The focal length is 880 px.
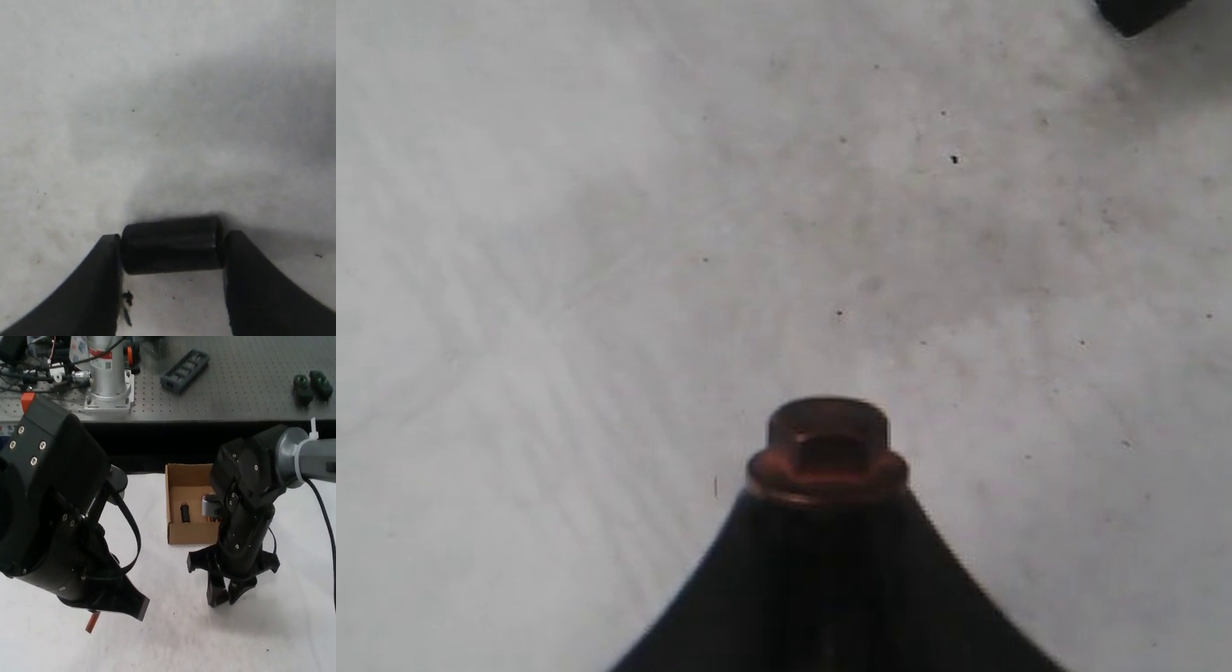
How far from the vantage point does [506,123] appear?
0.943ft

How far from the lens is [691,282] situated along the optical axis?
0.28 m

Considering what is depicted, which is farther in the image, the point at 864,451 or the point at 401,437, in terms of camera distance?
the point at 401,437

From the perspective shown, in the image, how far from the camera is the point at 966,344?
27.8 centimetres

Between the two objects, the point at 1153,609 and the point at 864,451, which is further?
the point at 1153,609

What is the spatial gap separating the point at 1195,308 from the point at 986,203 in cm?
7.4

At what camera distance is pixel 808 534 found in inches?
3.96

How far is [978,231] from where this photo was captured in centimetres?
28.2

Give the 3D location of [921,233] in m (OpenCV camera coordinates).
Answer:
(0.044, -0.033, 0.282)

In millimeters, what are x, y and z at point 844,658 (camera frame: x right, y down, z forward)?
(7, 37, 103)

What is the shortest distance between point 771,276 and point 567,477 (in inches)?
3.45

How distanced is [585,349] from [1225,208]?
20.9 centimetres

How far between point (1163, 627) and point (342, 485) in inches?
9.83

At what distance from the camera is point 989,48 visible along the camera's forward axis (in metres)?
0.29

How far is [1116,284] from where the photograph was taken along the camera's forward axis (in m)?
0.28

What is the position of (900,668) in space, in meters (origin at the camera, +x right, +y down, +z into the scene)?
(0.010, 0.029, 0.078)

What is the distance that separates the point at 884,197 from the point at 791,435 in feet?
0.62

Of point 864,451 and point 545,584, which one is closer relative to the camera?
point 864,451

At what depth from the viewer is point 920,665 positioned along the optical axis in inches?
2.97

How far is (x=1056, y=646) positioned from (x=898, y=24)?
202 mm

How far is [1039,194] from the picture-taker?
283 mm
